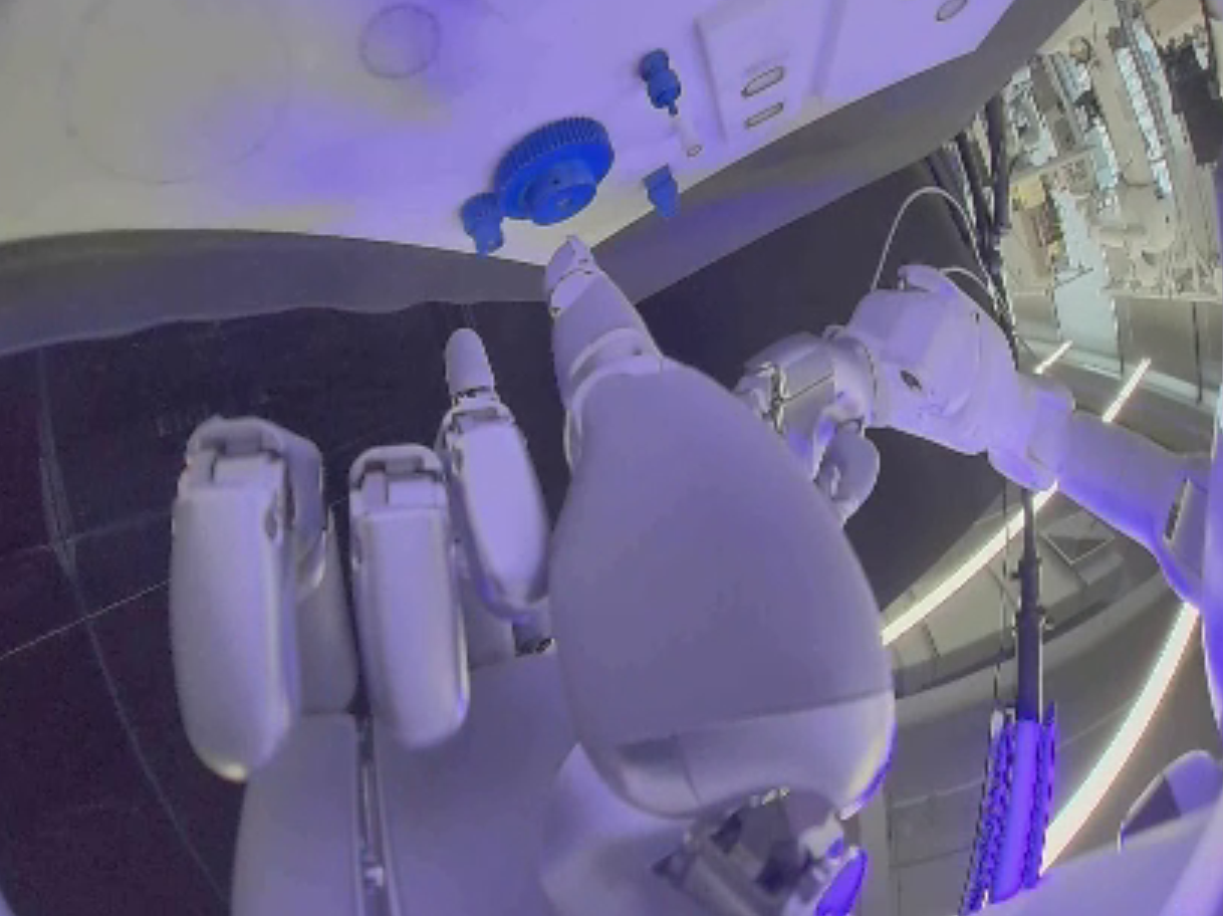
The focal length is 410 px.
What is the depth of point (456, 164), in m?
0.159
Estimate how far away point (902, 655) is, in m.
2.421
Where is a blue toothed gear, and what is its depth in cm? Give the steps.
Location: (558, 167)
Edges: (497, 201), (610, 144)
Span in the image = sqrt((610 - 497)**2 + (201 - 144)**2) = 127 px
Real span ~ 5.7 cm
Depth = focal length * real span / span in the image = 410 * 5.7 / 127 = 18.4 cm
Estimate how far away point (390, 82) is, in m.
0.102
